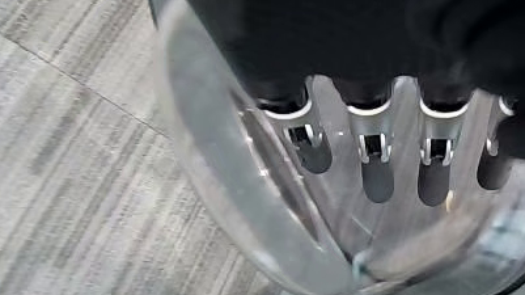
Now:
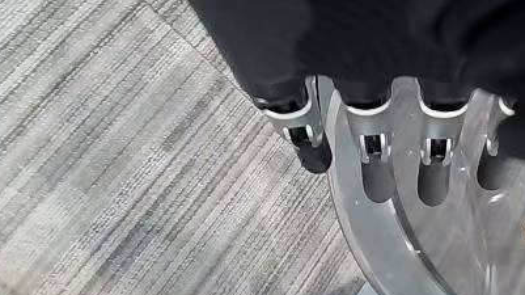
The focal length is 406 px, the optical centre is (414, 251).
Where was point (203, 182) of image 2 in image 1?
[85, 202]
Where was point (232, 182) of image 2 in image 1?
[118, 197]
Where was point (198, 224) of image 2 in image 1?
[88, 246]
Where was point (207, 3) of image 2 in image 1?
on the gripper
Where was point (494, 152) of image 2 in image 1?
on the gripper
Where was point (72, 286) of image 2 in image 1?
out of view
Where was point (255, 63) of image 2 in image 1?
on the gripper
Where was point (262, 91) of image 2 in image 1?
on the gripper
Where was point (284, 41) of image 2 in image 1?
on the gripper
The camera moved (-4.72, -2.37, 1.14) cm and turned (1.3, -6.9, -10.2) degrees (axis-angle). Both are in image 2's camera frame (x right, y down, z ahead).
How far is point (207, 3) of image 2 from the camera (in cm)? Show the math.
Match in image 1: it moves with the camera, so can't triangulate
Estimated depth ≈ 7.2 cm
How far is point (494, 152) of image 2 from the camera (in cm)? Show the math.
Match in image 1: it moves with the camera, so can't triangulate
Estimated depth ≈ 14.7 cm
